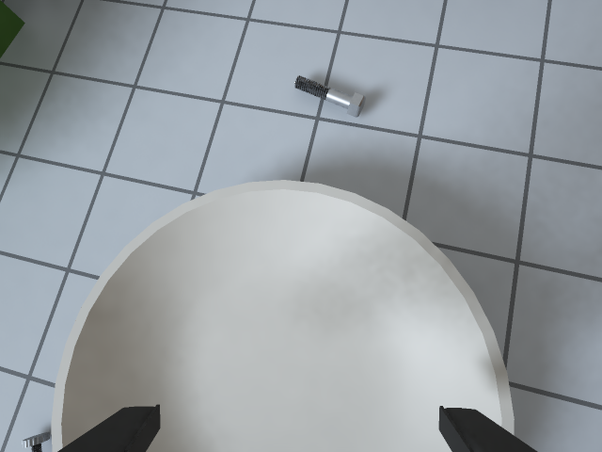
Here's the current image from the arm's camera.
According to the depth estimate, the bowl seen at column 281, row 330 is 0.12 metres from the camera.
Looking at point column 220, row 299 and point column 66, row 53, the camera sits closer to point column 220, row 299.
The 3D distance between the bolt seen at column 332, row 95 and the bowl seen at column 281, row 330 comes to 0.08 metres.
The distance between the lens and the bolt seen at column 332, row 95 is 0.13 metres.
